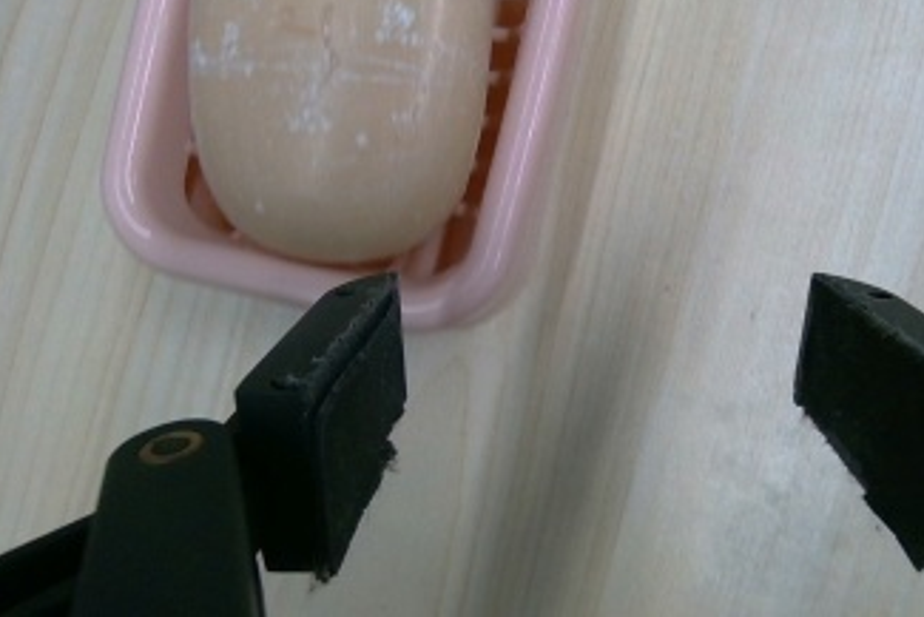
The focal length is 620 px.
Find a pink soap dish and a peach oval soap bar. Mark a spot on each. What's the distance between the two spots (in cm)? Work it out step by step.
Pink soap dish: at (459, 271), depth ≈ 11.8 cm
Peach oval soap bar: at (342, 21), depth ≈ 10.8 cm
Difference across the image ≈ 4.8 cm
Depth difference = 11.8 − 10.8 = 1.0 cm
Total distance = √(difference across the image² + depth difference²) = √(4.8² + 1.0²) = 4.9 cm
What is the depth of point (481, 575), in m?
0.150
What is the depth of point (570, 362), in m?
0.149
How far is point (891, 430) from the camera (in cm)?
7.8
